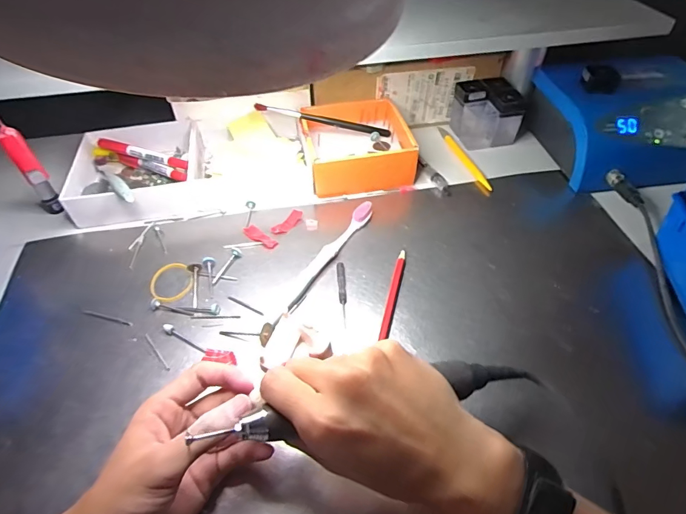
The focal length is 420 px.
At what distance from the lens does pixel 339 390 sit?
7.94 inches

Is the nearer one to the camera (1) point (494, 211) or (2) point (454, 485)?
(2) point (454, 485)

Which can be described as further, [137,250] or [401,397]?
[137,250]

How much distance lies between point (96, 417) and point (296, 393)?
20.5 centimetres

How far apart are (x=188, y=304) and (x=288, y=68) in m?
0.274

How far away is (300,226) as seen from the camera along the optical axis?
17.65 inches

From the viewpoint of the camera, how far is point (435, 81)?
0.536m

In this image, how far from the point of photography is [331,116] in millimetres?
528

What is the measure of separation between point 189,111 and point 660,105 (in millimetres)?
556

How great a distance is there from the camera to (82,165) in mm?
496

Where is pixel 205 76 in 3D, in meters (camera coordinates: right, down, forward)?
(-0.051, -0.066, 0.152)

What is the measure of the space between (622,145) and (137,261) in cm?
53.6

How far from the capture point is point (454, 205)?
1.544 ft

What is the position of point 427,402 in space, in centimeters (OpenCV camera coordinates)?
(4.4, 7.6, 21.7)

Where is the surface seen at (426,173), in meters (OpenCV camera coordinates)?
(0.102, -0.102, 0.507)

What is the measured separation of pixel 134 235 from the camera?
44.3 cm

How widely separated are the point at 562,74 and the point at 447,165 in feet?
0.560

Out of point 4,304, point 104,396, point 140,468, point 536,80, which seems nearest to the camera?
point 140,468

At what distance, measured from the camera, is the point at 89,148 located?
1.681 feet

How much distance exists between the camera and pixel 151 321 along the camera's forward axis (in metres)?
0.370

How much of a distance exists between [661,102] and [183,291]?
1.813ft

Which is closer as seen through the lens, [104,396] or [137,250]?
[104,396]

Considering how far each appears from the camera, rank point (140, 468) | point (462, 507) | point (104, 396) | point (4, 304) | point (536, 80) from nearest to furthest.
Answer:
1. point (462, 507)
2. point (140, 468)
3. point (104, 396)
4. point (4, 304)
5. point (536, 80)
